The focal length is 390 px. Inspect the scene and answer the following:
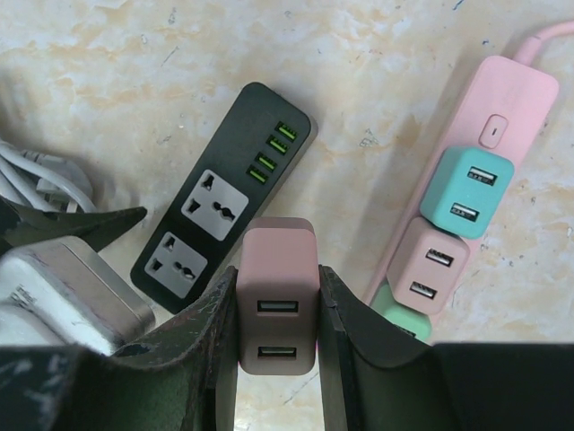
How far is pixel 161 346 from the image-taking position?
74mm

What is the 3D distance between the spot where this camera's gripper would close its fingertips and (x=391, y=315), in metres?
0.07

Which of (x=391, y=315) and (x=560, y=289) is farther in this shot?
(x=560, y=289)

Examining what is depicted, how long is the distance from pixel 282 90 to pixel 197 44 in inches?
2.57

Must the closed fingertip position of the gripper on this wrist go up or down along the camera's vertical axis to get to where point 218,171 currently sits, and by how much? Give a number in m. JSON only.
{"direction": "up", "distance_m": 0.049}

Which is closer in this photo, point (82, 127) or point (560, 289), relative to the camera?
point (560, 289)

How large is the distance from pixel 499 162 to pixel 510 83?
0.06 meters

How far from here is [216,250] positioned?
0.25 m

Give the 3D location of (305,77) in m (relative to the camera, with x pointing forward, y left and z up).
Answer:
(0.252, -0.012, 0.089)

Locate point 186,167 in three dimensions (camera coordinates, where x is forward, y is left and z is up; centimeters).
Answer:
(27.6, 7.1, 3.4)

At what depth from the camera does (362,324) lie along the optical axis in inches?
3.45

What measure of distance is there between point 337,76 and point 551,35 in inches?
4.86

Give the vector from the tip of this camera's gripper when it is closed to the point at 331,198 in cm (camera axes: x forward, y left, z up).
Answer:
(11.3, -3.1, 3.3)

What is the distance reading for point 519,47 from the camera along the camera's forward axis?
0.713 ft

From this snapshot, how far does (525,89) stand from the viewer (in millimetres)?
205

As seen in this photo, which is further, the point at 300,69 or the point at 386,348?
the point at 300,69

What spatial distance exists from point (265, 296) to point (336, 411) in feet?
0.16

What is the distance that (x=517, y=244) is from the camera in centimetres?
24.5

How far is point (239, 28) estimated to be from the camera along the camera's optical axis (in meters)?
0.25

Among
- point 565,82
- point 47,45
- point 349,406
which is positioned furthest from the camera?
point 47,45

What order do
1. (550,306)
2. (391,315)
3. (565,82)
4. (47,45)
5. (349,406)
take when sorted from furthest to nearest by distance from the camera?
(47,45) → (550,306) → (565,82) → (391,315) → (349,406)

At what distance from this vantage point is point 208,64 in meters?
0.26

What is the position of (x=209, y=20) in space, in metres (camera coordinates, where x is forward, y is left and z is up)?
(0.257, 0.051, 0.129)

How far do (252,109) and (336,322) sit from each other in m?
0.17

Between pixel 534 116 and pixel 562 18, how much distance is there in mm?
68

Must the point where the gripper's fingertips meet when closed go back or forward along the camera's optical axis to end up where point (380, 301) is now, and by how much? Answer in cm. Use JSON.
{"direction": "forward", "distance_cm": 6.0}

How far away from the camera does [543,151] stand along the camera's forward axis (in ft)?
0.77
